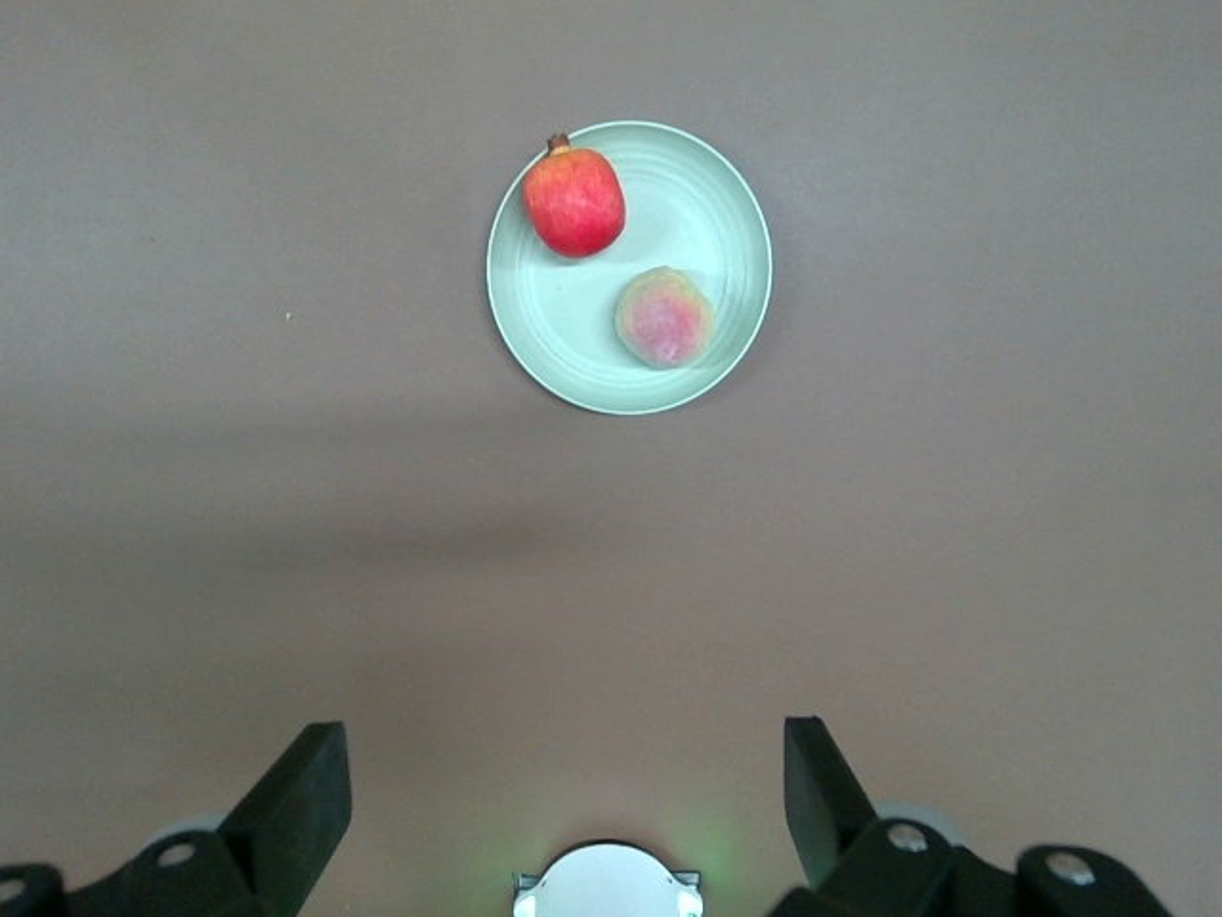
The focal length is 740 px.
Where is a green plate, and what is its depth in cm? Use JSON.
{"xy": [697, 224], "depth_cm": 59.5}
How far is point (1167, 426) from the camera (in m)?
0.636
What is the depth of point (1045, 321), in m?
0.615
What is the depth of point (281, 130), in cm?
58.2
